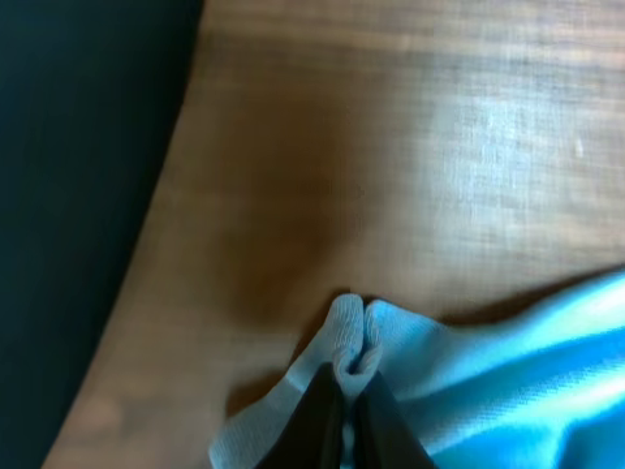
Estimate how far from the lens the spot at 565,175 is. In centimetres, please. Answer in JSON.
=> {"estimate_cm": 8.7}
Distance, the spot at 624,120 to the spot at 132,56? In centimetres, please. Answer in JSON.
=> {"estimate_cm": 10.3}
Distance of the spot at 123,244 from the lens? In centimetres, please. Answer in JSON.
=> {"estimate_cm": 10.1}
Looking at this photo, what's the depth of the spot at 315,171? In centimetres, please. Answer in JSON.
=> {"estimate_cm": 9.4}
